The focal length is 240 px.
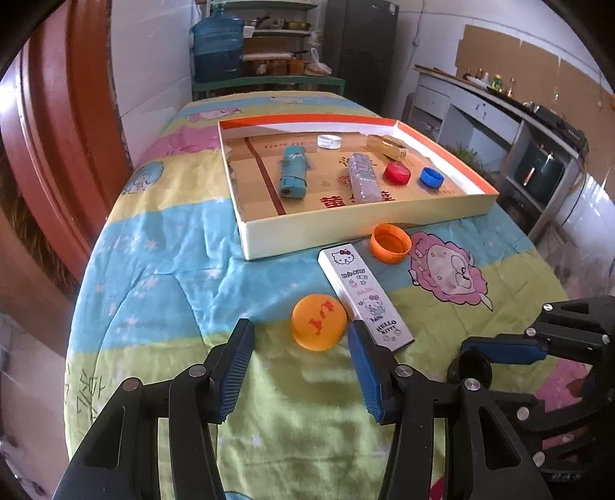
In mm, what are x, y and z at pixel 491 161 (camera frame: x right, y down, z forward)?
(1201, -655, 1053)

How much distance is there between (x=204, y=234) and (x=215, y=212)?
2.7 cm

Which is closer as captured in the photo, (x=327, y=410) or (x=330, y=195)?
(x=327, y=410)

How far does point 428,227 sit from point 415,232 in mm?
18

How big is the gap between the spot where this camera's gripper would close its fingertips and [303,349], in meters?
0.016

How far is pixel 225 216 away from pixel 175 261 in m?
0.055

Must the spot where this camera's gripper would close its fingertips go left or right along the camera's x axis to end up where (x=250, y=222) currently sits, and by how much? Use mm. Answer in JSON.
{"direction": "left", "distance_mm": 29}

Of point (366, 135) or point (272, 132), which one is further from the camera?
point (366, 135)

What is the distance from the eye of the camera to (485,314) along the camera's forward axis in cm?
13.7

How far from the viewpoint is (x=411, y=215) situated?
174mm

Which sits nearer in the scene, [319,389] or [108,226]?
[319,389]

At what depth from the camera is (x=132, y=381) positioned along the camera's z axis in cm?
6.1

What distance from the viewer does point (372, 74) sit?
1.693 meters

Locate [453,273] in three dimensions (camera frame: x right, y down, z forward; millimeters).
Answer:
(120, 8, 161)

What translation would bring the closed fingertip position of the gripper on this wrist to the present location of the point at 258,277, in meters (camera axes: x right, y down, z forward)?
(-0.027, -0.027, 0.013)

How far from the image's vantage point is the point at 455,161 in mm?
259

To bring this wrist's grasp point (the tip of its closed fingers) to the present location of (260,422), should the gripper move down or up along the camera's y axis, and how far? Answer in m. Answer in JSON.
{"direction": "down", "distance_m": 0.040}

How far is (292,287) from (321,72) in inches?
53.01

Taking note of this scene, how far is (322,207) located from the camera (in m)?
0.196

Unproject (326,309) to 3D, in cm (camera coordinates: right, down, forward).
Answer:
(1.2, 2.4, 12.3)

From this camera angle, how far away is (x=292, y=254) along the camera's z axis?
0.158 m

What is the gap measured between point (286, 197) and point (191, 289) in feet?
0.365

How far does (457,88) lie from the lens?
855 mm

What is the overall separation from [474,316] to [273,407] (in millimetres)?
147

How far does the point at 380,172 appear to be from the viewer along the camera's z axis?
0.247 metres

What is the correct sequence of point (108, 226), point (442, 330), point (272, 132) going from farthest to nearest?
point (272, 132)
point (108, 226)
point (442, 330)

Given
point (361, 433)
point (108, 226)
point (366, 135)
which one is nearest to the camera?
point (361, 433)
